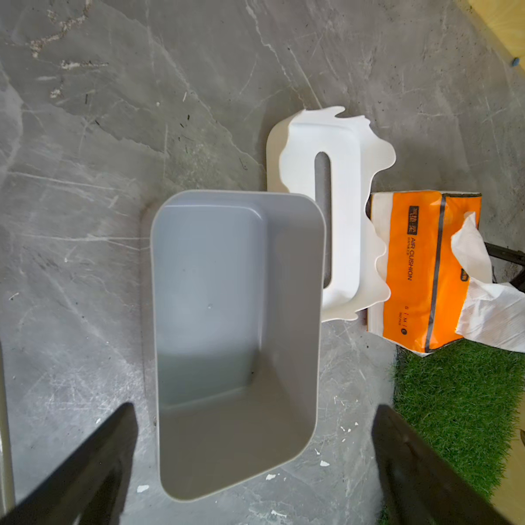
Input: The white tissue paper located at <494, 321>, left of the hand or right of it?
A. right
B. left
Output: A
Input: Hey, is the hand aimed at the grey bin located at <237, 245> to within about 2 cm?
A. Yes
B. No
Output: B
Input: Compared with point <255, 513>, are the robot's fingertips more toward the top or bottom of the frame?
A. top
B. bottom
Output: A
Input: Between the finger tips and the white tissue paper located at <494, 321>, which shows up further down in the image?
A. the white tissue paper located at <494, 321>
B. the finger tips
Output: B
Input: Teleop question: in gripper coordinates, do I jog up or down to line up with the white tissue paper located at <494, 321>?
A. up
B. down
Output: B
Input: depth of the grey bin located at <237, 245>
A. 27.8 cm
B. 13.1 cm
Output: A
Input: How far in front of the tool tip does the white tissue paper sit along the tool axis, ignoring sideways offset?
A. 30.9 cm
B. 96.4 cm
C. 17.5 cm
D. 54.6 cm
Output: C
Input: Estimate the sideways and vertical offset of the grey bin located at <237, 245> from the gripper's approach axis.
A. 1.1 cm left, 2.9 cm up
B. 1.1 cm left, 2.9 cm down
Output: B
